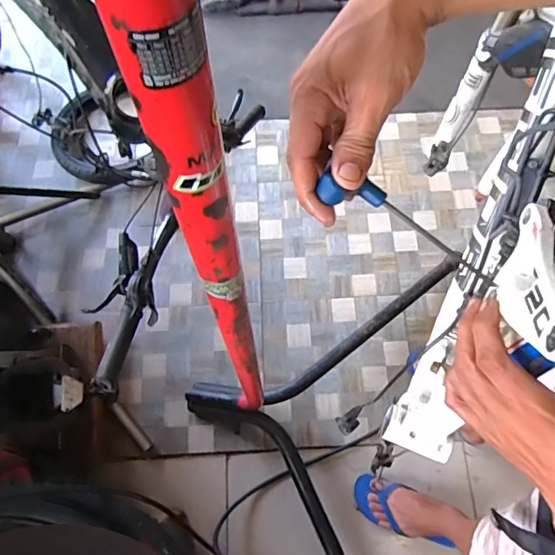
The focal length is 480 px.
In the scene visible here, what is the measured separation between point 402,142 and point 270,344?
0.767 metres

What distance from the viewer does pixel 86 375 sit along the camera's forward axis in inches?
46.44

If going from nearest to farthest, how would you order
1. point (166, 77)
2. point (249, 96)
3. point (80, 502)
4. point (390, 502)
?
point (166, 77) < point (80, 502) < point (390, 502) < point (249, 96)

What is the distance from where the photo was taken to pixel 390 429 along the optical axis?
548mm

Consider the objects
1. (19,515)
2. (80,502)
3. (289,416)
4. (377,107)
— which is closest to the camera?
(377,107)

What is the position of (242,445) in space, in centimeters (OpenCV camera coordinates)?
(-8.8, 42.6, 122.5)

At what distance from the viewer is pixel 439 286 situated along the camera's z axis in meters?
1.348

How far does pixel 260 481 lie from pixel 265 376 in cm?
25.9

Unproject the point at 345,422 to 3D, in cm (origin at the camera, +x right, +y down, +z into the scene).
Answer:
(14.0, 29.7, 99.5)

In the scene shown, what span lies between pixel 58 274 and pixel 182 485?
712 millimetres

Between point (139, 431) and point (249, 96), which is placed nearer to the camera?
point (139, 431)

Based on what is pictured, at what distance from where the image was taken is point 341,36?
29.6 centimetres

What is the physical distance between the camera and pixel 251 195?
1.495 metres

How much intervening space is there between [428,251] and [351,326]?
32.4 centimetres

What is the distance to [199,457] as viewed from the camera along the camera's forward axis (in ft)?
4.005

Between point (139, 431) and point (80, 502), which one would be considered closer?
point (80, 502)

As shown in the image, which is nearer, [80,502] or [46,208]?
[80,502]

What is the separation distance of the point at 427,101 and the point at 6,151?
4.491 feet

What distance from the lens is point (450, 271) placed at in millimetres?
1309

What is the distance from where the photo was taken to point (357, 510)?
1.137 meters

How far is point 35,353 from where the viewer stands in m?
1.114

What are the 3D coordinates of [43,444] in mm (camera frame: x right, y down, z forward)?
(-527, 376, 1089)

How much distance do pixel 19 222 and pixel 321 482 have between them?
1.138 meters
